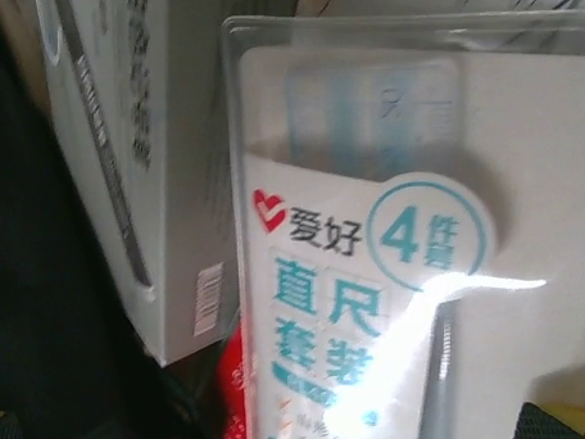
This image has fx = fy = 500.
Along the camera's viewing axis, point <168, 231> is 13.1 cm out.
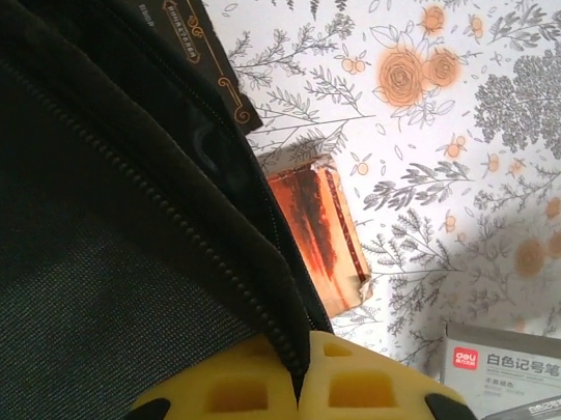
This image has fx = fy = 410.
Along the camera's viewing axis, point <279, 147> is 28.3 cm out.
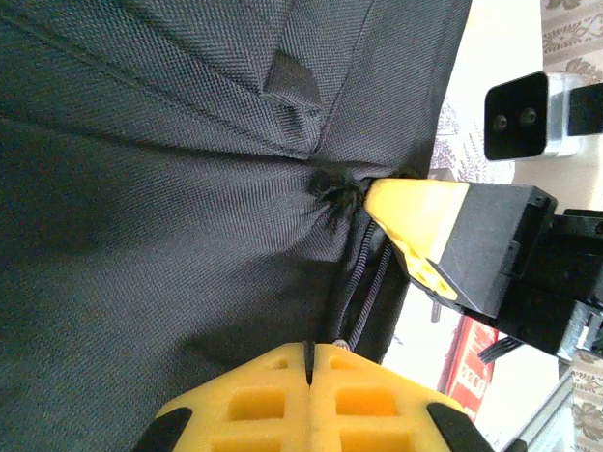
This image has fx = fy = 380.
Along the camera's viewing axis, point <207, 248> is 11.3 cm out.
